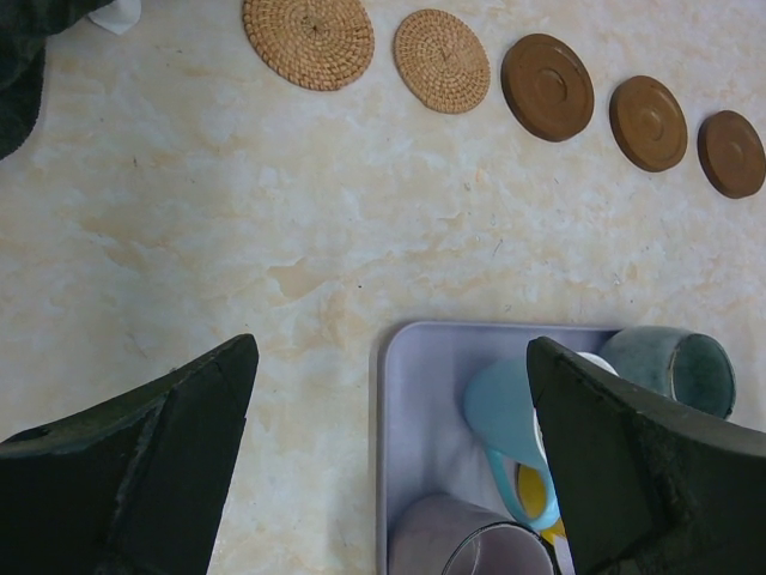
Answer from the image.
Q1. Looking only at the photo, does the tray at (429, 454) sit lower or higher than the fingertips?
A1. lower

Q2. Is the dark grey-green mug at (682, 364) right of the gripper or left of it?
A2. right

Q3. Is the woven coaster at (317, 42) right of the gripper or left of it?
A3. left

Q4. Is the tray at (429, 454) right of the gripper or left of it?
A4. right

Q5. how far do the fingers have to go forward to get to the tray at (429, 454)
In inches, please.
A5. 2.2 in

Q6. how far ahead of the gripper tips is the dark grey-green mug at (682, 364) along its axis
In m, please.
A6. 0.126 m

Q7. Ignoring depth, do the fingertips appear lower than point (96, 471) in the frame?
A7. no

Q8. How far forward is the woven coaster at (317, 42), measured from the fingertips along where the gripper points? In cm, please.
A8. 31.5 cm

